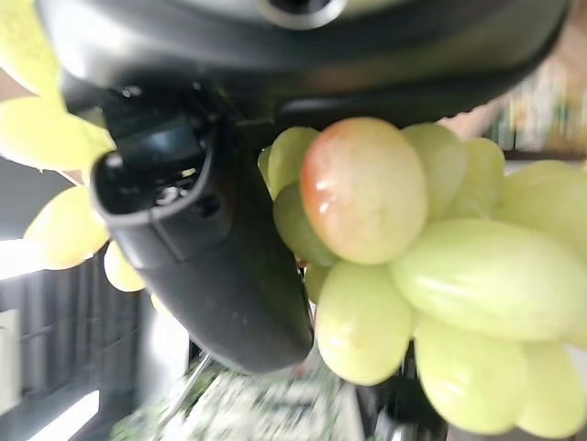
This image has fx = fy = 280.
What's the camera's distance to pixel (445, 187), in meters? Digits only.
0.063
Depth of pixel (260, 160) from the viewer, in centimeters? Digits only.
8.4
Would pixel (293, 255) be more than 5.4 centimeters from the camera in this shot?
Yes.
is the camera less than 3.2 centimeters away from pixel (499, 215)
No.
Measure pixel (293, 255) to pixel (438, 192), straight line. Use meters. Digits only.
0.041
